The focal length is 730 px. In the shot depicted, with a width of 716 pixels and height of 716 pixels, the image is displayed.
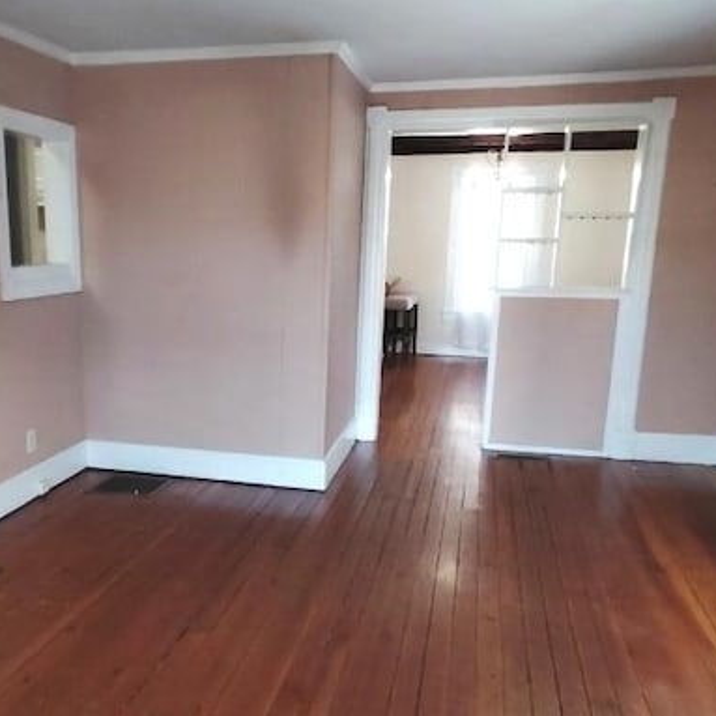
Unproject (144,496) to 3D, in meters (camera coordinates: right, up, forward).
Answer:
(-1.18, -0.76, 3.87)

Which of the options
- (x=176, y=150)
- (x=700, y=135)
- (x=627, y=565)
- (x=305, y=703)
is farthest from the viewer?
(x=700, y=135)

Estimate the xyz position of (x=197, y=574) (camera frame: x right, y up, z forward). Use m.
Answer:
(-0.68, -0.92, 2.98)

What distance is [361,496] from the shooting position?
160 inches

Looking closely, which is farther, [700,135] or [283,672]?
[700,135]

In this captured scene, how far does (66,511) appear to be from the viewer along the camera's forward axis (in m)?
3.59

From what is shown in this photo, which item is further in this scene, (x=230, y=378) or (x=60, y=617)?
(x=230, y=378)

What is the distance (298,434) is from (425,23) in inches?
84.3

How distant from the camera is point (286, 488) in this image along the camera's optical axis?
4.10 metres

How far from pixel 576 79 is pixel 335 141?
1716 mm

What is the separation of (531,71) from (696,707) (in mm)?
3576

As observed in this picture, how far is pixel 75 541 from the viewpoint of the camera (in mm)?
3236

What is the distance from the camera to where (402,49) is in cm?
399

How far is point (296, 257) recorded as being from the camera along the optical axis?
394 cm

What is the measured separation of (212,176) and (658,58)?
8.27 feet

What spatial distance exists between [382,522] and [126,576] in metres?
1.34

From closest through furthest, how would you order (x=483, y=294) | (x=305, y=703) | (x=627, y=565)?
(x=305, y=703)
(x=627, y=565)
(x=483, y=294)

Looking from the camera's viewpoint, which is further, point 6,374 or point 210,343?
point 210,343

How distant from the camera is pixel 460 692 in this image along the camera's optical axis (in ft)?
7.59

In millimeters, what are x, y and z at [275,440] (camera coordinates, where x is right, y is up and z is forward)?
(-475, -472, 4112)

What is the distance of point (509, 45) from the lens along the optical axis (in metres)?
3.97

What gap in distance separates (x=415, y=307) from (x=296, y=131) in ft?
17.6

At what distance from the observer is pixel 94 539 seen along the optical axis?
129 inches
